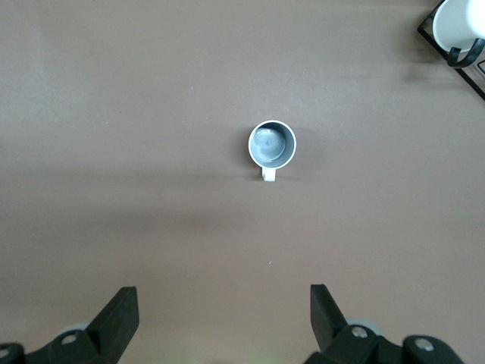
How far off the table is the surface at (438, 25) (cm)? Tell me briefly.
Measured up from the table, the surface at (438, 25) is at 6 cm.

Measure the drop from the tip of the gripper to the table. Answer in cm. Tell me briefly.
The tool tip's height over the table is 45 cm.

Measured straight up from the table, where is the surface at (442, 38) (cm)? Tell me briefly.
The surface at (442, 38) is 7 cm above the table.

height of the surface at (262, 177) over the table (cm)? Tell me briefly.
Relative to the table, the height of the surface at (262, 177) is 0 cm.

